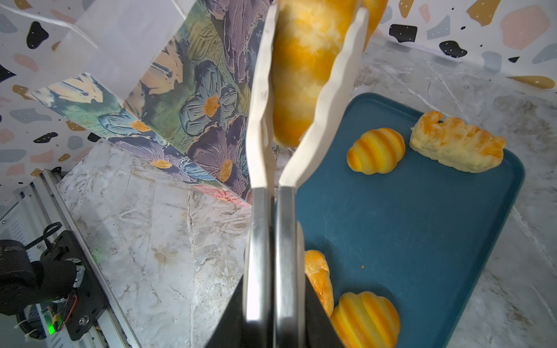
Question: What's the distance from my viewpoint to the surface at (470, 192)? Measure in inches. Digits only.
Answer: 11.5

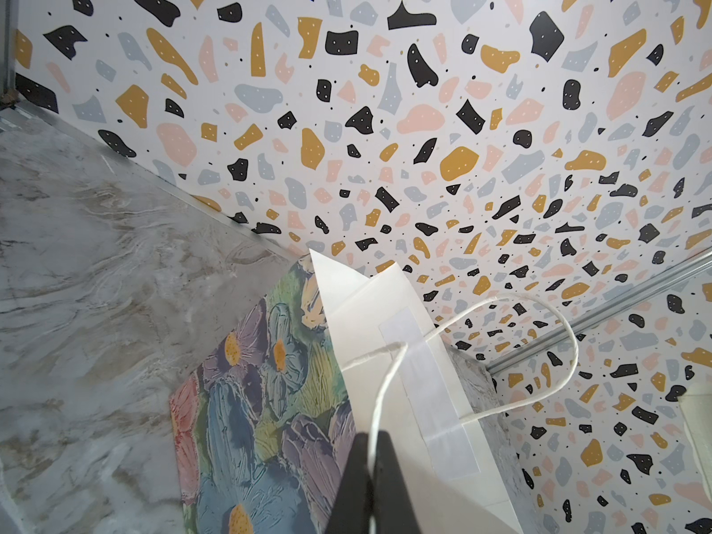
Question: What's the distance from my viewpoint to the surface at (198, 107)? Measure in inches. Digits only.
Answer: 17.4

